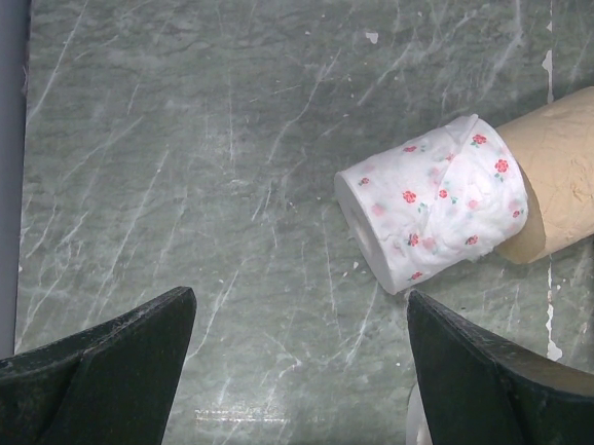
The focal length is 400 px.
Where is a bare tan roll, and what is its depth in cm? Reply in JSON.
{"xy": [580, 170], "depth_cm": 29.0}
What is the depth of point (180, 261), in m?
0.373
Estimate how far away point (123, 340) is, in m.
0.094
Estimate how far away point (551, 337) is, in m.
0.388
